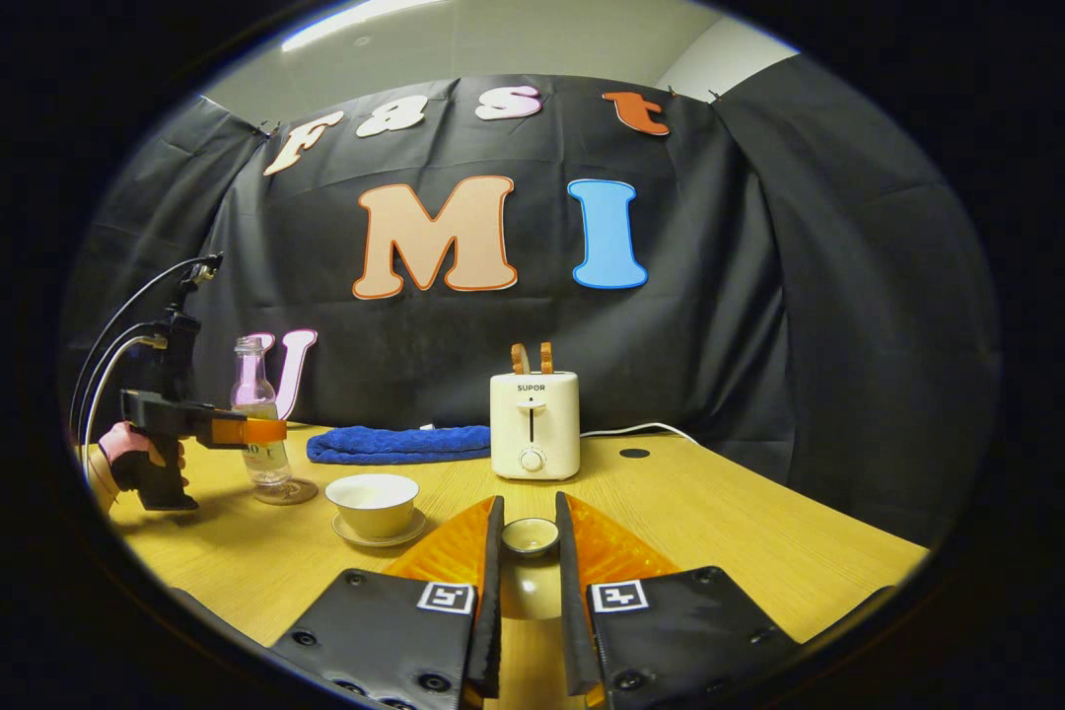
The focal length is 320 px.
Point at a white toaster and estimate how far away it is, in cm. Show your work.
Position in the image: (534, 400)
Edges: (490, 425), (579, 425)
Size in the image = 579 - 490 = 89 px
Actual size ≈ 12.6 cm
Depth = focal length × actual size / size in the image = 320 × 12.6 / 89 = 45.3 cm
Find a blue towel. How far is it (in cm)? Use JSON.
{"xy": [350, 445], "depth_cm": 47.3}
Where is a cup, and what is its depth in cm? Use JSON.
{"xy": [372, 496], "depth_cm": 24.8}
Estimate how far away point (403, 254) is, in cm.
66.4
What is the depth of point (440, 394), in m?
0.72
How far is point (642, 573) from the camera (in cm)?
7.5
